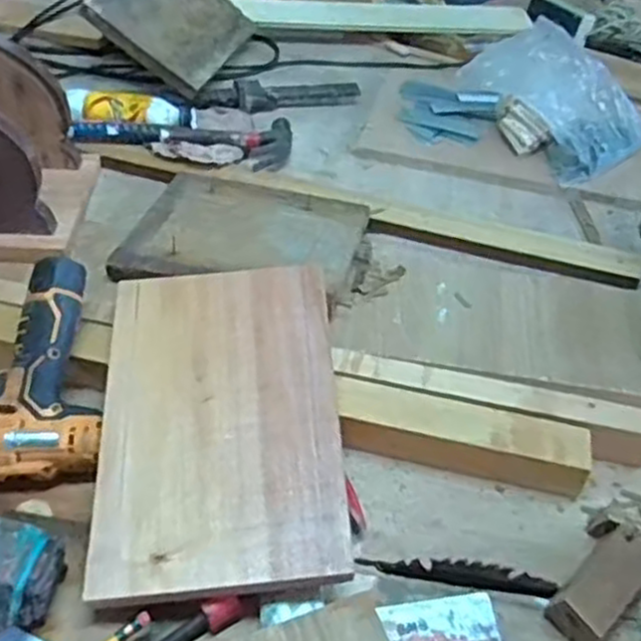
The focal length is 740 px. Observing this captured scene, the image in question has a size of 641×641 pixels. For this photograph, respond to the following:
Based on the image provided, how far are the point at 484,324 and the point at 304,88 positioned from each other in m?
0.548

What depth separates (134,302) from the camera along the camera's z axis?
73.4 cm

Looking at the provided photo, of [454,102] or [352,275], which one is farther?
[454,102]

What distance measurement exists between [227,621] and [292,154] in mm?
665

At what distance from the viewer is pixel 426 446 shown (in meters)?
0.734

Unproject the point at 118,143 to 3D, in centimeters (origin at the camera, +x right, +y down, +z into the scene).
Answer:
(-27.7, -24.6, 101.3)

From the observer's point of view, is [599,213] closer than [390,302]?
No

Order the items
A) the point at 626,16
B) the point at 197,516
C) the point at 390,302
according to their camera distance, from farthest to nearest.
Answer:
the point at 626,16 → the point at 390,302 → the point at 197,516

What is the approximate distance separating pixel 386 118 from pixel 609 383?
554 mm

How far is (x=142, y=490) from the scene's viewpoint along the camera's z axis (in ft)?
2.047

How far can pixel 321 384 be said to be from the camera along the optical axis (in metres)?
0.673

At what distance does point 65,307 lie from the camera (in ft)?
2.290

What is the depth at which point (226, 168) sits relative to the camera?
1006 mm

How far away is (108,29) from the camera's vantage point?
1.071 metres

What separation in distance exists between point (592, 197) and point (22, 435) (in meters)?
0.780

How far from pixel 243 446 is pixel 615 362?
0.407 m

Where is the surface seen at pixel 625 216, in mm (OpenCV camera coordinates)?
(410, -142, 984)

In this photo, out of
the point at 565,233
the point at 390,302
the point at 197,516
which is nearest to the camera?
the point at 197,516

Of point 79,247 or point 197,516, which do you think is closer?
point 197,516

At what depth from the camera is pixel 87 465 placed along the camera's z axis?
0.666m

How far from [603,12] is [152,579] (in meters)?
1.243

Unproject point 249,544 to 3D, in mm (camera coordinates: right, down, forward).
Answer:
(-54, 171, 593)

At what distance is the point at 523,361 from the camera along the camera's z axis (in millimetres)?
783
